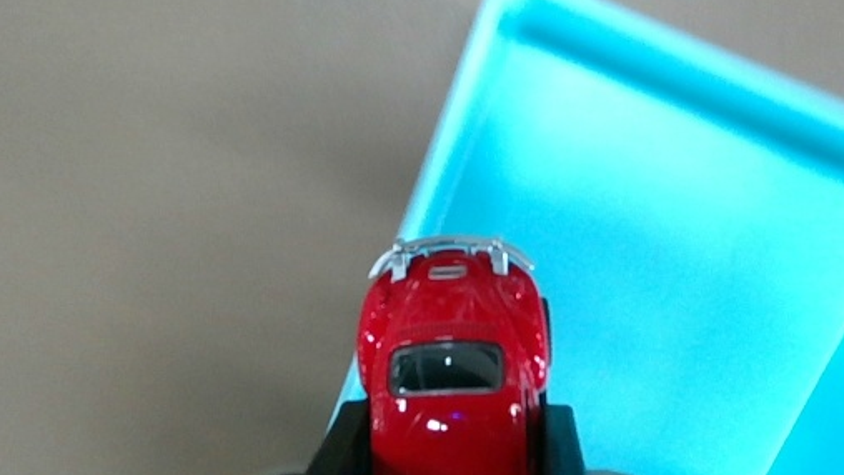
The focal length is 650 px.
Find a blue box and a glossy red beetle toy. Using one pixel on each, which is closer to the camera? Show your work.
Blue box: pixel (786, 280), depth ≈ 33.3 cm
Glossy red beetle toy: pixel (453, 347), depth ≈ 14.6 cm
Compare the depths: 14.6 < 33.3
Closer to the camera: glossy red beetle toy
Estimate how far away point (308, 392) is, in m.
0.348
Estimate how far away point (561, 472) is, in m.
0.125
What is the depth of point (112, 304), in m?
0.338
